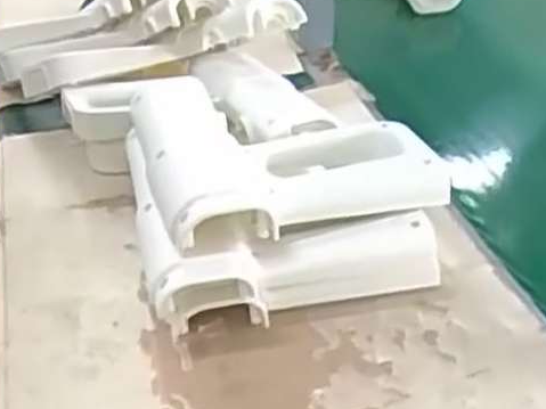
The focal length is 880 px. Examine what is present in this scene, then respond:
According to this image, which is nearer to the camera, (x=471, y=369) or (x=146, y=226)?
(x=471, y=369)

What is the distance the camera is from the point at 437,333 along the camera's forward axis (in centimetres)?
54.7

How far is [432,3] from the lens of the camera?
1034 mm

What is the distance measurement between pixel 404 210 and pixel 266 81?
0.210 metres

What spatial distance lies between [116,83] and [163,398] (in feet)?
1.072

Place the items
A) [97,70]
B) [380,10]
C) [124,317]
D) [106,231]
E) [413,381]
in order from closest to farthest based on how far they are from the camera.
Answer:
1. [413,381]
2. [124,317]
3. [106,231]
4. [97,70]
5. [380,10]

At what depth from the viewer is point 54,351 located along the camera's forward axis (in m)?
0.569

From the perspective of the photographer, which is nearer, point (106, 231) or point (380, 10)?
point (106, 231)

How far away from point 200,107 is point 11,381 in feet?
0.828

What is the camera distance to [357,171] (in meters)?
0.585

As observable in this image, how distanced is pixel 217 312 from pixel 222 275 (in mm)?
46

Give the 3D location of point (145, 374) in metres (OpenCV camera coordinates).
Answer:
(-0.078, 0.104, 0.544)

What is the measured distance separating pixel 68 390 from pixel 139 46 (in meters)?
0.366

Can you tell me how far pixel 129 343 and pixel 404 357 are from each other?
175 mm

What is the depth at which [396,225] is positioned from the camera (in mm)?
565

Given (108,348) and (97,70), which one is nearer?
(108,348)

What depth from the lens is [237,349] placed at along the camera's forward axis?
56.0 centimetres

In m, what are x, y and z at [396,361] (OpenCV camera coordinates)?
(0.075, 0.095, 0.537)

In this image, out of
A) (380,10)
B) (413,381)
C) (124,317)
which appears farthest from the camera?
(380,10)

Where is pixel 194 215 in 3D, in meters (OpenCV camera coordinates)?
(-0.047, 0.007, 0.527)

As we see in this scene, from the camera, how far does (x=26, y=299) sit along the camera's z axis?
0.621 m

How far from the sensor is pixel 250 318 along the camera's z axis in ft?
1.850

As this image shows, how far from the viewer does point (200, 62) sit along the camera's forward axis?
76.8 centimetres
